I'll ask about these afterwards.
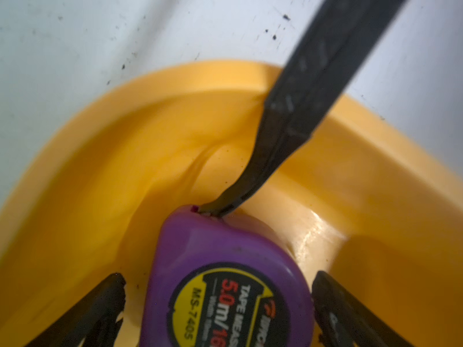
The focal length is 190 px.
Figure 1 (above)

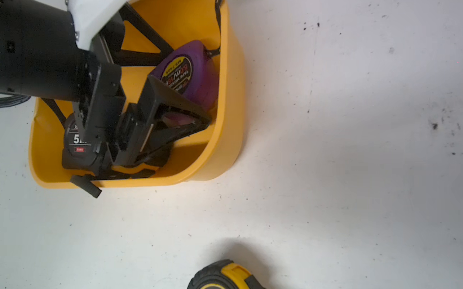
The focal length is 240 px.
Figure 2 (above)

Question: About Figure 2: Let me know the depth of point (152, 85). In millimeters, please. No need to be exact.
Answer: 180

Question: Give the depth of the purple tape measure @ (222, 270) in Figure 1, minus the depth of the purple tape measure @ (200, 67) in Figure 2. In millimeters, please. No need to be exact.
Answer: -156

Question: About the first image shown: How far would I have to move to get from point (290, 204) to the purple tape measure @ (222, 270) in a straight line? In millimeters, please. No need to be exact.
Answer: 54

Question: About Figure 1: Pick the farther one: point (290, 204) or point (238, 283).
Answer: point (290, 204)

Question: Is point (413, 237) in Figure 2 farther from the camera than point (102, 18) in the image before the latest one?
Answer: Yes.

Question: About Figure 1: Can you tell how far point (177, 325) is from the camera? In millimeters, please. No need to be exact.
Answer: 72

